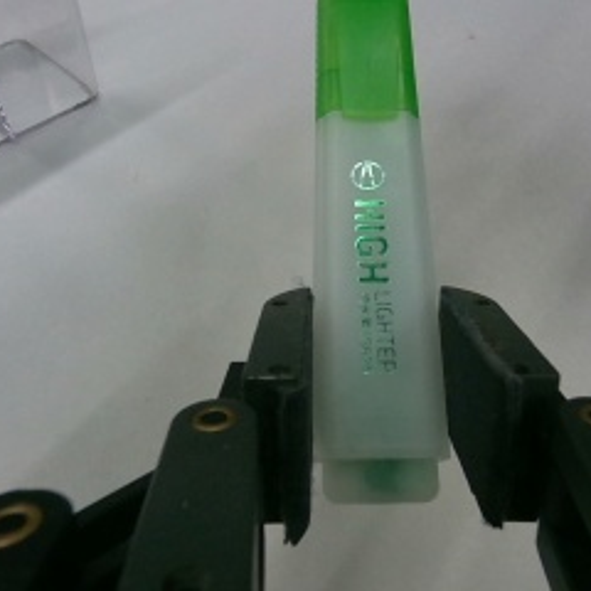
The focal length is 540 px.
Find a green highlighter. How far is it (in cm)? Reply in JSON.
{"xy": [380, 439], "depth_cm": 7.8}
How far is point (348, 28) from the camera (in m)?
0.108
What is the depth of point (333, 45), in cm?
10.6
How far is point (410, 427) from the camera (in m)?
0.079
